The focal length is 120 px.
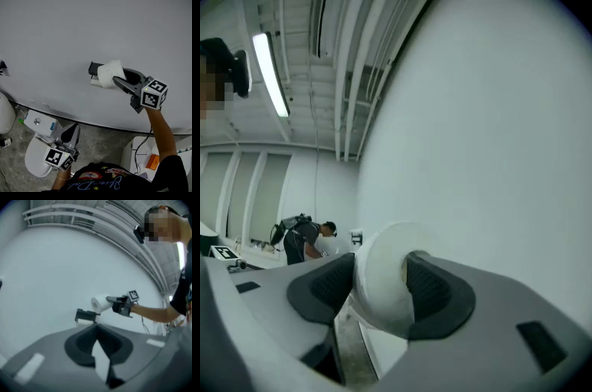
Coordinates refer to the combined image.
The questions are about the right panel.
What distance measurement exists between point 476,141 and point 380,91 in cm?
149.1

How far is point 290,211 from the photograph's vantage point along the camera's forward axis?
1675 mm

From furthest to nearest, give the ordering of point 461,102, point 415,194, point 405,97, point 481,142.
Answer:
point 405,97 > point 415,194 > point 461,102 > point 481,142

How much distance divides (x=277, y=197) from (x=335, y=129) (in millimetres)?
1826

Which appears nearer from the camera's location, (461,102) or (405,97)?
(461,102)

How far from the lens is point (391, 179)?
632 mm

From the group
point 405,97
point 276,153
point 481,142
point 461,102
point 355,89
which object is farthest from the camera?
point 276,153

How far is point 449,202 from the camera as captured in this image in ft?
0.895

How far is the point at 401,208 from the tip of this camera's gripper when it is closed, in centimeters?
38.6

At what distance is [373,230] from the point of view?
0.861 m

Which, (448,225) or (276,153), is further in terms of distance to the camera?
(276,153)

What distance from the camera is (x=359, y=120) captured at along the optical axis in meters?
1.725

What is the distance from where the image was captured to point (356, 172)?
95.89 inches

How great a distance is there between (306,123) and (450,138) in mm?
2589

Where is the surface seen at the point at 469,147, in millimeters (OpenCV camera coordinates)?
(165, -106, 228)

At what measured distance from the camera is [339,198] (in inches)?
84.09

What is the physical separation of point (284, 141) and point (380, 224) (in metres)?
3.014

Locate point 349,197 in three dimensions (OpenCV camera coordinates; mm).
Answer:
(-935, 24, 2217)

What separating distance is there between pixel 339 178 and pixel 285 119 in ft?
5.527

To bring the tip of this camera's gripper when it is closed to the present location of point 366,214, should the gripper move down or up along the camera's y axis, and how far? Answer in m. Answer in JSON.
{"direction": "down", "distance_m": 0.149}

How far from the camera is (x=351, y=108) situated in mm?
1162

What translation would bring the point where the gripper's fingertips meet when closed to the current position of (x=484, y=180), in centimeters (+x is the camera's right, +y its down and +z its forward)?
(19.1, -8.1, 9.2)

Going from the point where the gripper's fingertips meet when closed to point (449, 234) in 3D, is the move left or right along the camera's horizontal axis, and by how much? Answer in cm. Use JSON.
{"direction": "right", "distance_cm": 14.7}

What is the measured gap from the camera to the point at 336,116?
48.57 inches

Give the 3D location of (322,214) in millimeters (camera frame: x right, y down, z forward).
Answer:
(-1382, 366, 1923)

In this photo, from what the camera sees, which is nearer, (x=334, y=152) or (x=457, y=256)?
(x=457, y=256)

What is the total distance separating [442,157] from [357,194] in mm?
1945
